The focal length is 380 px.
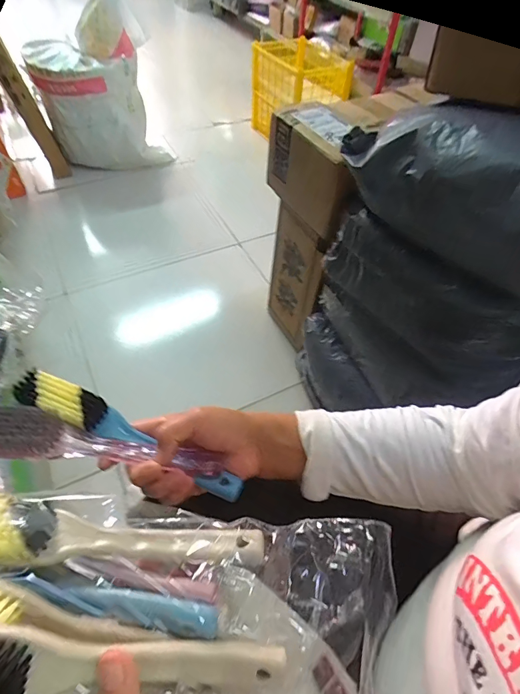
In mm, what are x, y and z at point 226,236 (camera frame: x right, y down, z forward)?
(-135, -443, 1513)

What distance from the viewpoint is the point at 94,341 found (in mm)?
1385

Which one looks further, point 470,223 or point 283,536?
point 470,223

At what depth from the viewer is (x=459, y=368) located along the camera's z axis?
1.782 ft

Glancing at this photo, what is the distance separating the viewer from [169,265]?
4.652 feet

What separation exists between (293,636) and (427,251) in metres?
0.480

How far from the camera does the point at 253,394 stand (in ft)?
5.116

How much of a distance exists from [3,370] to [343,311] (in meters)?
0.692

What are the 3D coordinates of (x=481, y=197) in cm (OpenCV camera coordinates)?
(24.2, -16.3, 41.1)

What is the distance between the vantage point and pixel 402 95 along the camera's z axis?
2.684 feet

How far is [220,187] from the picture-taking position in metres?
1.598

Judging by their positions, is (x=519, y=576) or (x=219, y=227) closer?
(x=519, y=576)

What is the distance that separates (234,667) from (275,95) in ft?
7.094

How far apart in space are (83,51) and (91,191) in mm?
511

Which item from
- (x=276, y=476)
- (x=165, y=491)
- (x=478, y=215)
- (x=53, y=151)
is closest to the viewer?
(x=165, y=491)

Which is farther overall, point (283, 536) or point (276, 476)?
point (276, 476)

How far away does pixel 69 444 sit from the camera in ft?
1.097

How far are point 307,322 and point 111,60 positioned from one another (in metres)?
1.334

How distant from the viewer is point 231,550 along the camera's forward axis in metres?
0.262

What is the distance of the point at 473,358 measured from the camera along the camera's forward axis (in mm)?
520

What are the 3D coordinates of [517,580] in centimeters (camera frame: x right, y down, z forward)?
(14.4, 13.1, 21.1)

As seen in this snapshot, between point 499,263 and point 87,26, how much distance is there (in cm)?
167.4

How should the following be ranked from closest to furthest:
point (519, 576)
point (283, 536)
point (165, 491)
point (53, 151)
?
point (519, 576), point (283, 536), point (165, 491), point (53, 151)
